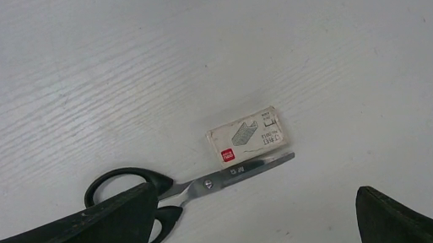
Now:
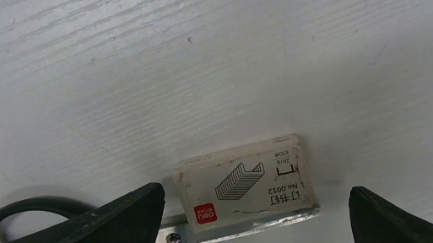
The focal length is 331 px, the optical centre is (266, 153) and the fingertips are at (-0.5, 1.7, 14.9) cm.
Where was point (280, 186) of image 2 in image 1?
[267, 132]
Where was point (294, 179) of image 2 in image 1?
[274, 127]
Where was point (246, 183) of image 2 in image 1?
[248, 133]
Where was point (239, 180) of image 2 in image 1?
[244, 132]
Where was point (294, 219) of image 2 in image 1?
[280, 161]
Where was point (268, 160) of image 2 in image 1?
[258, 119]
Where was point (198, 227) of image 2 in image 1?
[225, 164]
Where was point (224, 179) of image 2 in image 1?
[236, 133]
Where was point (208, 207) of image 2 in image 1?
[228, 151]
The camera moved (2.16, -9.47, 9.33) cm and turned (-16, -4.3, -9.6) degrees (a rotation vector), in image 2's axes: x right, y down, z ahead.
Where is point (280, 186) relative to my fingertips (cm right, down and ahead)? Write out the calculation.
Match in image 1: (267, 132)
Lens distortion: small
With the camera's turn undone = (267, 132) rotated by (16, 4.3, 9.6) degrees = (305, 38)
Parallax in y = 38 - 186 = -148 px
Pixels from centre = 38 - 153 = -115 px
Depth = (focal length × move down - pixels from centre × move ahead) / parallax = (331 × (-9.47) - (-115) × 9.33) / (-148) = (-3134.57 - (-1072.95)) / (-148) = -2061.62 / (-148) = 13.9 cm
Right of the camera = (x - centre x) × depth / focal length = (280 - 266) × 13.9 / 331 = 0.6 cm
Down from the camera = (y - centre y) × depth / focal length = (186 - 153) × 13.9 / 331 = 1.4 cm
Offset = (right, down, depth) - fingertips = (0.6, 1.4, 13.9) - (-0.5, 1.7, 14.9) = (1.1, -0.3, -1.0) cm
Would closing now pinch that exact spot? maybe
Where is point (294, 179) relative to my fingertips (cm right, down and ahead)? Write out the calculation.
Match in image 1: (274, 127)
Lens distortion: small
With the camera's turn undone = (274, 127) rotated by (16, 4.3, 9.6) degrees = (313, 33)
Parallax in y = 33 - 179 = -146 px
Pixels from centre = 33 - 153 = -120 px
Depth = (focal length × move down - pixels from centre × move ahead) / parallax = (331 × (-9.47) - (-120) × 9.33) / (-146) = (-3134.57 - (-1119.6)) / (-146) = -2014.97 / (-146) = 13.8 cm
Right of the camera = (x - centre x) × depth / focal length = (294 - 266) × 13.8 / 331 = 1.2 cm
Down from the camera = (y - centre y) × depth / focal length = (179 - 153) × 13.8 / 331 = 1.1 cm
Offset = (right, down, depth) - fingertips = (1.2, 1.1, 13.8) - (-0.5, 1.7, 14.9) = (1.7, -0.6, -1.1) cm
Would closing now pinch that exact spot? maybe
